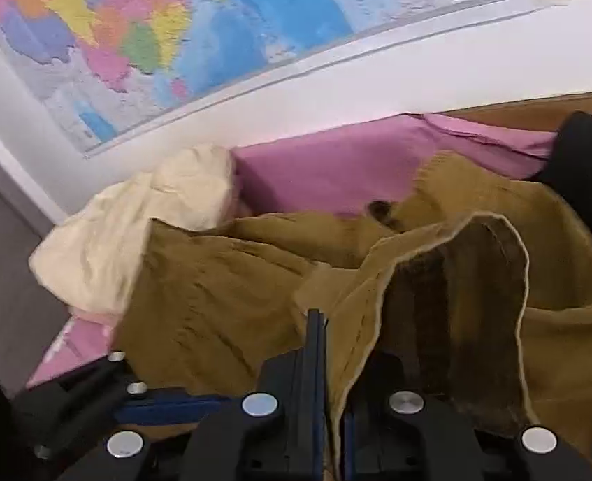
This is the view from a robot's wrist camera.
(1) Let me know the depth of the jacket at <588, 347>. Report lengths in meters. Use a full sentence.
Solution: From the lens, the jacket at <588, 347> is about 0.152 metres away.
(2) Let me know the depth of pixel <577, 205>. Report lengths in meters. Use a full sentence.
Solution: From the lens, pixel <577, 205> is about 0.203 metres away.
(3) Let me know the depth of pixel <131, 56>. Report lengths in meters. Use a full sentence.
Solution: From the lens, pixel <131, 56> is about 0.509 metres away.
(4) Let me know the depth of pixel <27, 275>. Report lengths in meters. Use a full sentence.
Solution: From the lens, pixel <27, 275> is about 1.443 metres away.
(5) Let me know the depth of pixel <537, 36>. Report lengths in meters. Use a full sentence.
Solution: From the lens, pixel <537, 36> is about 0.245 metres away.
(6) Let me know the depth of pixel <7, 273>. Report lengths in meters. Use a full sentence.
Solution: From the lens, pixel <7, 273> is about 1.380 metres away.
